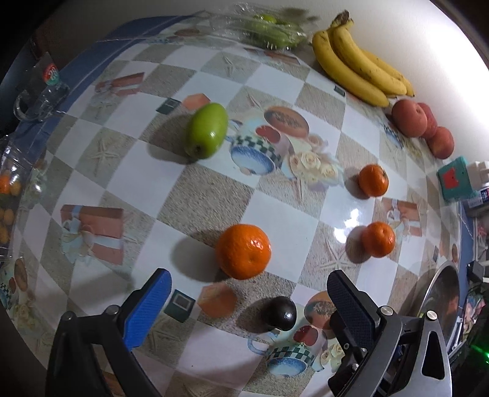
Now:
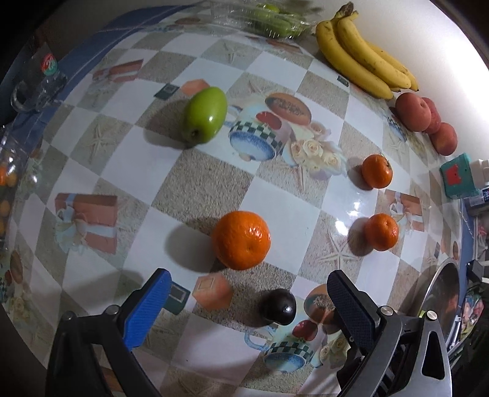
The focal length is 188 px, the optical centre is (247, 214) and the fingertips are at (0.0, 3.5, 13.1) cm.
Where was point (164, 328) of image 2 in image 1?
[170, 335]
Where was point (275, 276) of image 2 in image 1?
[276, 284]
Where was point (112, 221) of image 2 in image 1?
[118, 233]
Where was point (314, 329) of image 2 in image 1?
[315, 335]
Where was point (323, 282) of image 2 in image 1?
[322, 288]
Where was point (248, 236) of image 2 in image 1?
[250, 248]
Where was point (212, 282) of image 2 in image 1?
[216, 291]
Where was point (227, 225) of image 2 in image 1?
[230, 238]
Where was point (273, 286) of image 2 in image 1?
[274, 294]
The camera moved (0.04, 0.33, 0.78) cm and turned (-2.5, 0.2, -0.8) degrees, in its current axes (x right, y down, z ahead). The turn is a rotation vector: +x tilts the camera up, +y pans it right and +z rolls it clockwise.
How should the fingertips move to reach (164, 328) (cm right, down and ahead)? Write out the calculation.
Same point in image 1: (170, 335)
Lens distortion: too large to triangulate
Depth ≈ 12.2 cm
Right of the camera ≈ -6.8 cm
Down from the camera ≈ 9.3 cm
Offset = (right, down, depth) − fingertips = (-6.8, 9.3, 12.2) − (0.0, 3.5, 13.1) = (-6.8, 5.8, -0.9) cm
Between the fingers? no
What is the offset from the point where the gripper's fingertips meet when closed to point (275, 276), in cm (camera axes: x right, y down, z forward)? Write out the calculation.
Same point in image 1: (276, 284)
Lens distortion: small
Corrected for the turn = (276, 284) rotated by (2.5, -0.2, 0.8) degrees = (274, 275)
Shift in x = 274 − 275 = -1 px, too small to triangulate
Depth ≈ 14.5 cm
Right of the camera ≈ 2.3 cm
Down from the camera ≈ 5.0 cm
Offset = (right, down, depth) − fingertips = (2.3, 5.0, 14.5) − (0.0, 3.5, 13.1) = (2.3, 1.5, 1.4) cm
Between the fingers? maybe
